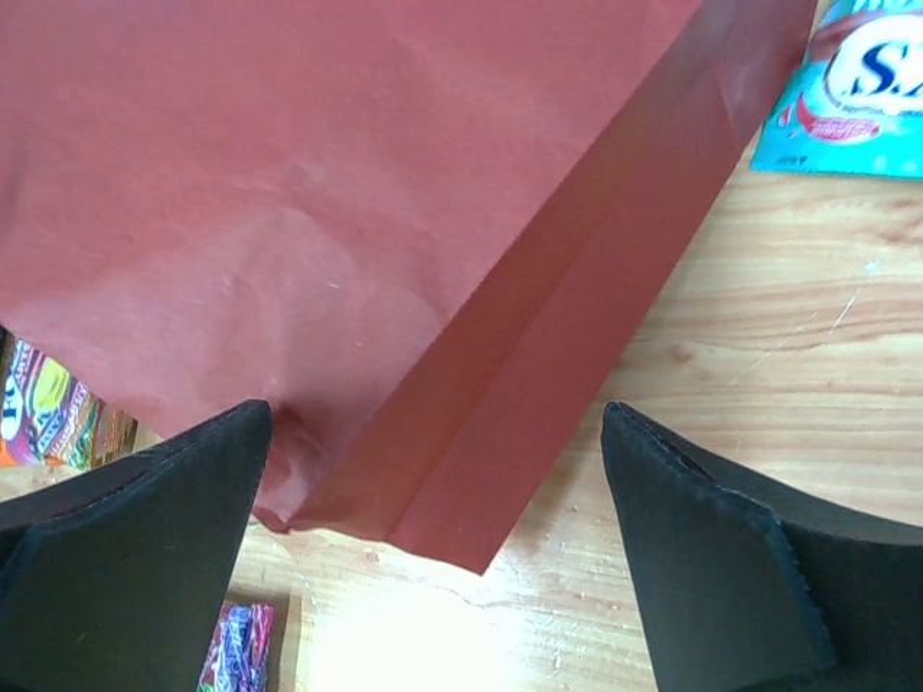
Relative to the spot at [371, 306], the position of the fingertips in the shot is lower.
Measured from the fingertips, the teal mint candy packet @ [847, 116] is 22 centimetres away.
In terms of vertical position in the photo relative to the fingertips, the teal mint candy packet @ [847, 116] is further up.
